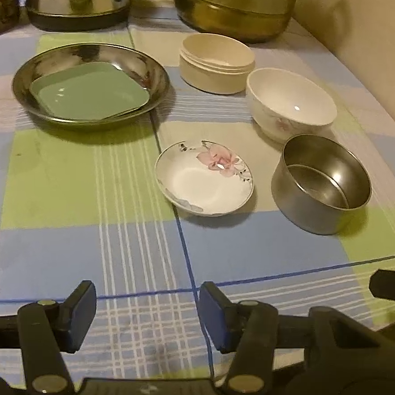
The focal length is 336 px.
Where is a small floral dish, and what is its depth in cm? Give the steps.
Pixel: (204, 185)
Endpoints: (157, 182), (252, 175)
Span in the image = √((252 − 157)² + (182 − 175)²) = 95 px
Real span ≈ 10.1 cm
Depth = focal length × real span ÷ span in the image = 336 × 10.1 ÷ 95 = 35.7 cm
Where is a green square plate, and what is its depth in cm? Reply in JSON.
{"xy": [90, 98], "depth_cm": 43.7}
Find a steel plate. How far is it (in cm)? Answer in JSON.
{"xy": [157, 75], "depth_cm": 44.8}
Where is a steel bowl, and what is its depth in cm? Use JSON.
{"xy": [323, 187], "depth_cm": 36.6}
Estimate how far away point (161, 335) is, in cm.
25.7
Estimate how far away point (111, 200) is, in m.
0.34
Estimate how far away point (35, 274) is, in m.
0.28
